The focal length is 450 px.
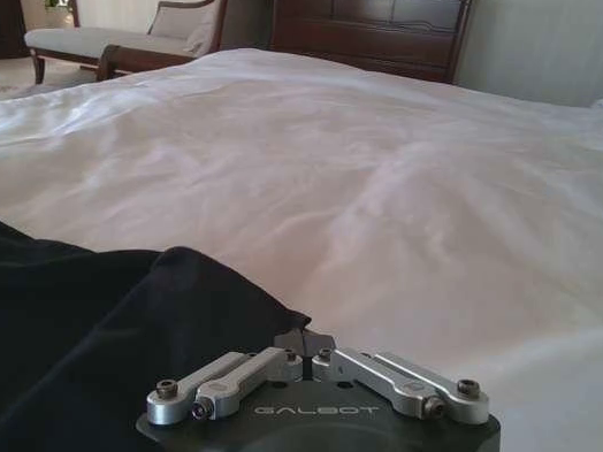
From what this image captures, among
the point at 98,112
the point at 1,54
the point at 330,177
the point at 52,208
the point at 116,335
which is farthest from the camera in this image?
the point at 1,54

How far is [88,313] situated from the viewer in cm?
27.9

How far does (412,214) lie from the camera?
441 millimetres

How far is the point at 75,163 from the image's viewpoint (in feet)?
1.617

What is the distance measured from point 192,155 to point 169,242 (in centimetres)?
20.7

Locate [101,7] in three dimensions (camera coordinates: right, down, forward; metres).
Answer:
(-1.723, -1.888, 3.834)

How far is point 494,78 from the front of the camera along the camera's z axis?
9.544ft

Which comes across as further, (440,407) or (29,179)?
(29,179)

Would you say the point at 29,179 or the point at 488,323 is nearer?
the point at 488,323

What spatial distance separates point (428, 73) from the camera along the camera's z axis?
2.596 metres

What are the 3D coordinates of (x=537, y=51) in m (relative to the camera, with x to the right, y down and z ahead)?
(1.404, -1.041, 2.768)

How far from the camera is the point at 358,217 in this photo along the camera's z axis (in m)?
0.432

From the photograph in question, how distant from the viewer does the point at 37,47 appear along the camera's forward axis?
10.837 feet

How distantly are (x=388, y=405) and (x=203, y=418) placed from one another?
53 mm

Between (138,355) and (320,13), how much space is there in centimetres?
281.3

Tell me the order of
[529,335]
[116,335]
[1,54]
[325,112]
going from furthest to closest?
[1,54], [325,112], [529,335], [116,335]

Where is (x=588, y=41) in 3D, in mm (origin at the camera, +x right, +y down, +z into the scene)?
(1630, -1047, 2661)

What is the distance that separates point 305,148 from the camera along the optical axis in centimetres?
60.6

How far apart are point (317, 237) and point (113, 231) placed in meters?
0.176

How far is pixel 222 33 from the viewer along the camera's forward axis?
273.0 cm

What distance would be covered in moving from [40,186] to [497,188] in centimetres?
48.1

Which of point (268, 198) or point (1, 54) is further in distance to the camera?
point (1, 54)

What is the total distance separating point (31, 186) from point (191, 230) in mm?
182
